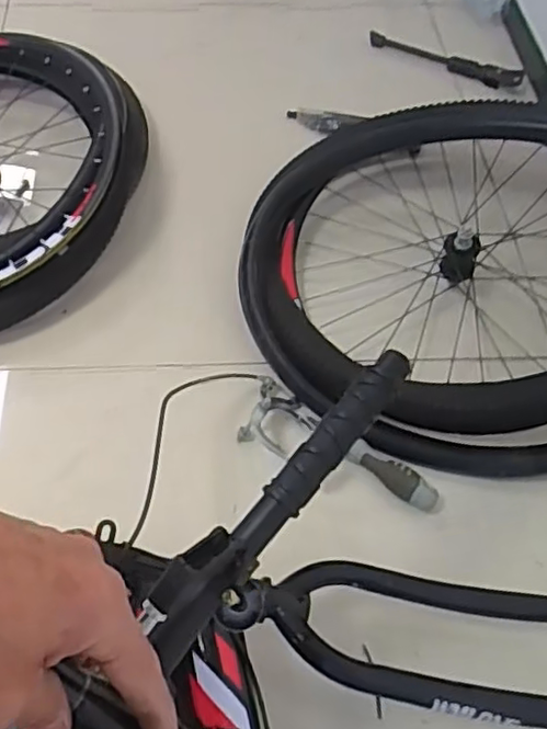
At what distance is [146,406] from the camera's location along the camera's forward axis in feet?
2.697

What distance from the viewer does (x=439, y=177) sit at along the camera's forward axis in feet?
3.499

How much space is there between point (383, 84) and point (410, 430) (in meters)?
0.670

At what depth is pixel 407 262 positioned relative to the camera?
890mm

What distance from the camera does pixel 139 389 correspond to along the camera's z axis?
2.702ft

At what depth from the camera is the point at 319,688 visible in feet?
2.226

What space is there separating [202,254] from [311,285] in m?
0.234

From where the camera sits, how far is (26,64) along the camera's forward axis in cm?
98.4

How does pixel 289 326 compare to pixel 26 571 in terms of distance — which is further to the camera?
pixel 289 326

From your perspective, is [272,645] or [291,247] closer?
[272,645]

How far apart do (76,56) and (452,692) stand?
2.928ft

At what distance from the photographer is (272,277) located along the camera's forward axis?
0.857 metres

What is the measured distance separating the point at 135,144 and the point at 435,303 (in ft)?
1.533

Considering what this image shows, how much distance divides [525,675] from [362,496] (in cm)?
22.9

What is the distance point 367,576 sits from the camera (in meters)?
0.664

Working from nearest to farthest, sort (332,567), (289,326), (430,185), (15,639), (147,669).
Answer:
(15,639) < (147,669) < (332,567) < (289,326) < (430,185)

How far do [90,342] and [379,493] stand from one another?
1.318 feet

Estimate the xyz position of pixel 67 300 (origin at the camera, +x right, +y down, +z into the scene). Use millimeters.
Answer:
(-270, -84, 874)

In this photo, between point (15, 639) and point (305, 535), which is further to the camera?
point (305, 535)

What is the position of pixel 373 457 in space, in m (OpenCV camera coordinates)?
(0.109, 0.103, 0.784)

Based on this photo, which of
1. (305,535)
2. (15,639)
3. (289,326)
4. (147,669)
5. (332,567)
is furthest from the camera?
(289,326)

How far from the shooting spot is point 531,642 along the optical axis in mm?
720

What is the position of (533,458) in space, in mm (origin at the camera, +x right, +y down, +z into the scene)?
(282, 102, 782)
